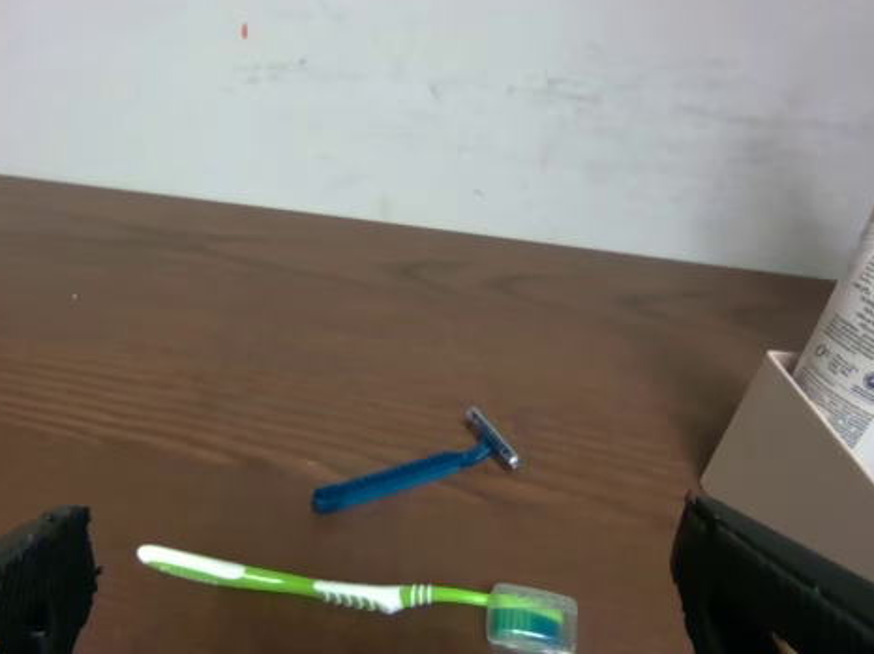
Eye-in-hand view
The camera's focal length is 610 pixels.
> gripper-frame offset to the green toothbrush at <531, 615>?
You'd move 68mm right, 150mm down and 102mm forward.
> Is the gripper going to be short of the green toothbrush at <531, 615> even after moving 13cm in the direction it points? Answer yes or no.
No.
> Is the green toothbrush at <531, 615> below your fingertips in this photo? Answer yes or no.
Yes.
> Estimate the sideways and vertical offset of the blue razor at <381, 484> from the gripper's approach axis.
Shift 6mm right and 145mm down.
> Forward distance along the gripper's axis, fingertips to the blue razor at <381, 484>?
176mm in the pointing direction.
